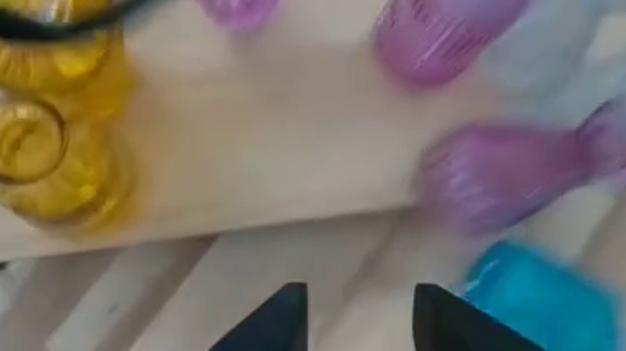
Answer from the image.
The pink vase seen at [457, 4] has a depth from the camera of 274 millimetres.
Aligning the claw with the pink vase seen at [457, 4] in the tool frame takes 58 millimetres right and 59 millimetres up.
